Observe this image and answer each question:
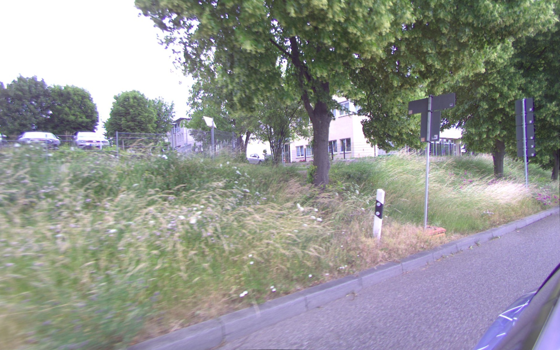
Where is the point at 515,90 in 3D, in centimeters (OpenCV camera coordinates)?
(1053, -343, 1272)

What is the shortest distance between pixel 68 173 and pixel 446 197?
9324 mm

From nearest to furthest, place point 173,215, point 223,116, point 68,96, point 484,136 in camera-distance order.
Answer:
1. point 173,215
2. point 484,136
3. point 223,116
4. point 68,96

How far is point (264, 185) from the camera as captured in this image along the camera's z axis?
8481 millimetres

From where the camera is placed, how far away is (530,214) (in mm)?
9433

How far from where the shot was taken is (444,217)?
24.4 ft

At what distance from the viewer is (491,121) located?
550 inches

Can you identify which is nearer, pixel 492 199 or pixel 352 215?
pixel 352 215

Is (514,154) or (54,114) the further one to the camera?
(54,114)

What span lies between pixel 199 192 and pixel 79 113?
50.2m

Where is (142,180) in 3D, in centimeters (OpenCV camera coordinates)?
(-302, 19, 656)

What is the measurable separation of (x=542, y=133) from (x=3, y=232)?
78.7 ft

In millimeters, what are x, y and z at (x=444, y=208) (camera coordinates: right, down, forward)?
(4852, 1005, 8336)

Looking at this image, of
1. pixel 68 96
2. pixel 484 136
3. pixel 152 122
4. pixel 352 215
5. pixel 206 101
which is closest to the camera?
pixel 206 101

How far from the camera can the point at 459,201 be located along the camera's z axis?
867 cm

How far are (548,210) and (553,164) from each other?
2431 cm

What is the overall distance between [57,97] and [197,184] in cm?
5161

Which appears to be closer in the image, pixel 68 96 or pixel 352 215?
pixel 352 215

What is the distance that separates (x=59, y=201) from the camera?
4.65m

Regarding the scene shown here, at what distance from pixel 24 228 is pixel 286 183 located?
6193 millimetres

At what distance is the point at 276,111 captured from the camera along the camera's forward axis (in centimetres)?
1579

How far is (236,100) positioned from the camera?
196 inches

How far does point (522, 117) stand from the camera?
12.4 meters
